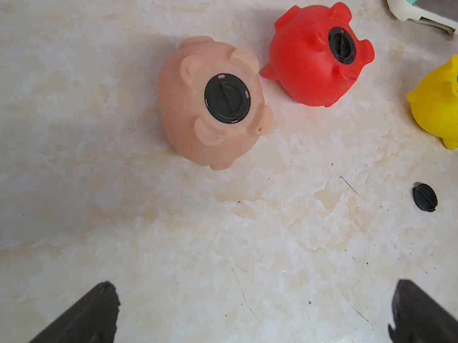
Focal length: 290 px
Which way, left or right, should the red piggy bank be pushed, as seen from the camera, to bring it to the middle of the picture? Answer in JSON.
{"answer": "left"}
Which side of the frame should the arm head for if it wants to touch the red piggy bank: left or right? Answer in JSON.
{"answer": "right"}
